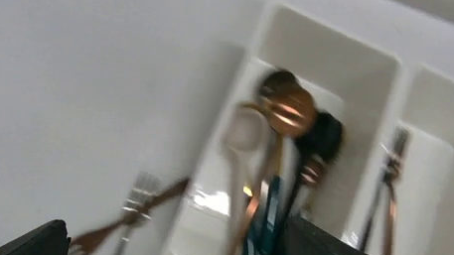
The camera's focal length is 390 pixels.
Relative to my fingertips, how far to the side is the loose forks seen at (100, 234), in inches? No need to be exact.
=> Close to 3 in to the left.
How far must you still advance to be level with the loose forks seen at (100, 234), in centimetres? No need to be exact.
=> 13 cm more.
